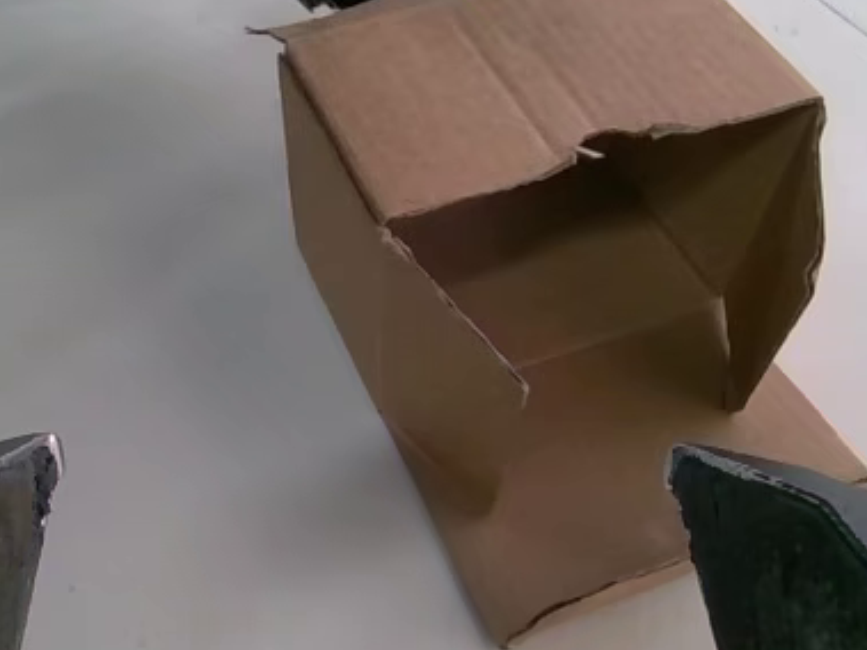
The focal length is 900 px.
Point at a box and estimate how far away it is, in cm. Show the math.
Location: (552, 154)
Opposite edges: (354, 354), (817, 162)
Apparent size = √((817 − 354)² + (354 − 162)²) = 501 px
Actual size ≈ 11.3 cm
Depth = focal length × actual size / apparent size = 900 × 11.3 / 501 = 20.3 cm
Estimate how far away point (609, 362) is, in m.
0.24
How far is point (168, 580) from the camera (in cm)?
21.6
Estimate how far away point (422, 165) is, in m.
0.19
